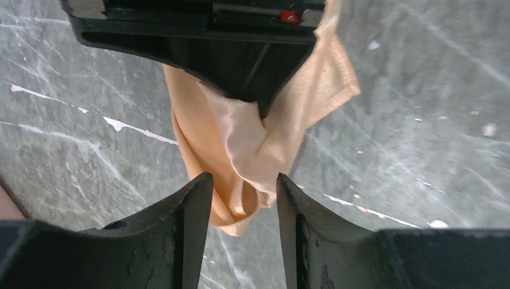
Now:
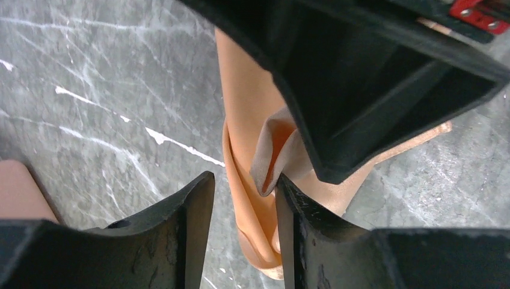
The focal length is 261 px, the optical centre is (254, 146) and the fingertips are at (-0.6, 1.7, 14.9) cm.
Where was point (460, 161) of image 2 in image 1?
[372, 117]
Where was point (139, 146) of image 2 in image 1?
[99, 135]
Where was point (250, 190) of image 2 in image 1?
[204, 163]
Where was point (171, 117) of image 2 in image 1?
[126, 104]
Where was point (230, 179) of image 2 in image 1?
[181, 153]
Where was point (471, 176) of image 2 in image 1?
[381, 129]
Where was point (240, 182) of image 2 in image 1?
[193, 157]
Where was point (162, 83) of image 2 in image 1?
[114, 73]
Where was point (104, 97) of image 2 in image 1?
[60, 91]
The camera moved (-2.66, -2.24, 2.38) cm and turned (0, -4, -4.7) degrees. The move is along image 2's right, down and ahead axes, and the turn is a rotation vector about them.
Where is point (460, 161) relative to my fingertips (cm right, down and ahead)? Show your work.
Match in image 1: (372, 117)
Lens distortion: small
Corrected for the turn = (372, 117) rotated by (0, 4, 4.7) degrees = (397, 127)
Parallax in x = 397 - 460 = -63 px
Pixels from centre = 397 - 254 = 143 px
Depth = (focal length * move right - pixels from centre * move ahead) / parallax = (261 * (-2.66) - 143 * 2.38) / (-63) = (-694.26 - 340.34) / (-63) = -1034.6 / (-63) = 16.4 cm
Right of the camera: about 13.2 cm
Down from the camera: about 1.0 cm
From the fingertips = (right, down, depth) - fingertips = (13.2, 1.0, 16.4) - (-0.6, 1.7, 14.9) = (13.8, -0.7, 1.5) cm
Is that point where the fingertips would close? no
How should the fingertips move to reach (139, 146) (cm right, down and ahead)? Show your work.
Match in image 1: (99, 135)
Lens distortion: small
Corrected for the turn = (99, 135) rotated by (0, 4, 4.7) degrees = (124, 124)
Parallax in y = 124 - 146 = -22 px
Pixels from centre = 124 - 146 = -22 px
Depth = (focal length * move down - pixels from centre * move ahead) / parallax = (261 * (-2.24) - (-22) * 2.38) / (-22) = (-584.64 - (-52.36)) / (-22) = -532.28 / (-22) = 24.2 cm
Right of the camera = (x - centre x) * depth / focal length = (139 - 254) * 24.2 / 261 = -10.7 cm
Down from the camera = (y - centre y) * depth / focal length = (146 - 146) * 24.2 / 261 = 0.0 cm
From the fingertips = (right, down, depth) - fingertips = (-10.7, 0.0, 24.2) - (-0.6, 1.7, 14.9) = (-10.1, -1.7, 9.3) cm
Is that point where the fingertips would close? no
